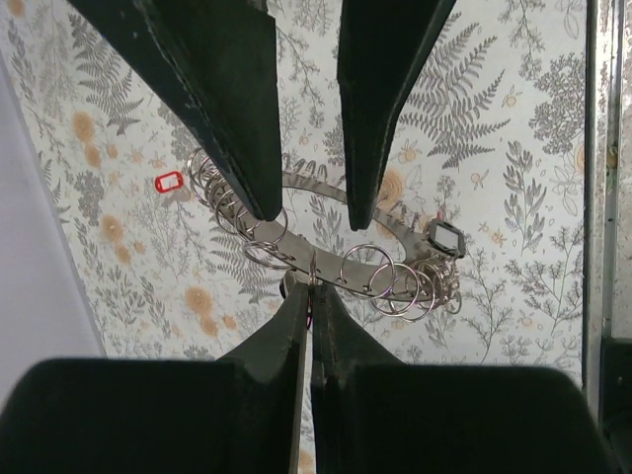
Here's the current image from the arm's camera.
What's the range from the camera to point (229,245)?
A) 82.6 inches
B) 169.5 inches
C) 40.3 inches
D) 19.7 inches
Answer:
D)
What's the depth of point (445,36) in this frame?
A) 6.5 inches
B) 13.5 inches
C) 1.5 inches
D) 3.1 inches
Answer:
B)
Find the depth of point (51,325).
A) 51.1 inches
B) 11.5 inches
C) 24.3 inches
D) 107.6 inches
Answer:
C)
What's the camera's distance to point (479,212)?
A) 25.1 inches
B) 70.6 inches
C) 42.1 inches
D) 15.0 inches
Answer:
D)
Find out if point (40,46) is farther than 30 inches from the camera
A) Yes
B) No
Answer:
B)
